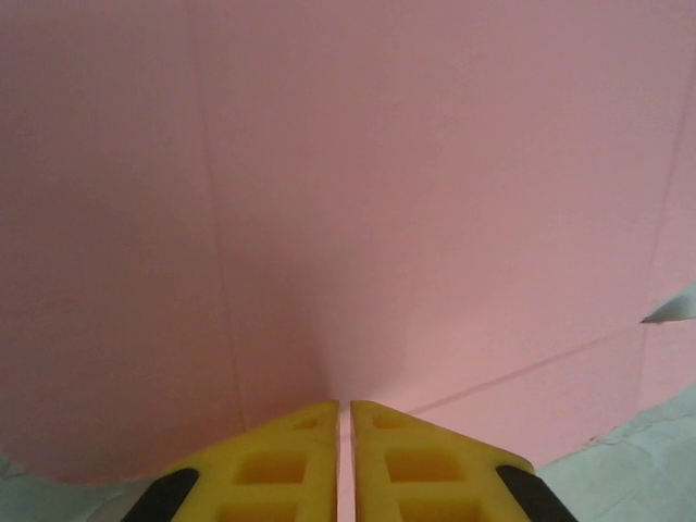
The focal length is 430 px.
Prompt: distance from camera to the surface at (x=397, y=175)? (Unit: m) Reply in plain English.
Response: From where the picture was taken, the surface at (x=397, y=175) is about 0.094 meters away.

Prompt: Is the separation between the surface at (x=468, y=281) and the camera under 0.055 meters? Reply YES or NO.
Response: NO

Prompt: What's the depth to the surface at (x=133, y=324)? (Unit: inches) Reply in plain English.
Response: The distance between the lens and the surface at (x=133, y=324) is 3.1 inches.

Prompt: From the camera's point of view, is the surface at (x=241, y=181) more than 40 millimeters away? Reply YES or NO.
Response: YES

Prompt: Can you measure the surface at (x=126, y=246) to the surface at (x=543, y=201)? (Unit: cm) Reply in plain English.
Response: The surface at (x=543, y=201) lies at a distance from the surface at (x=126, y=246) of about 10.3 centimeters.

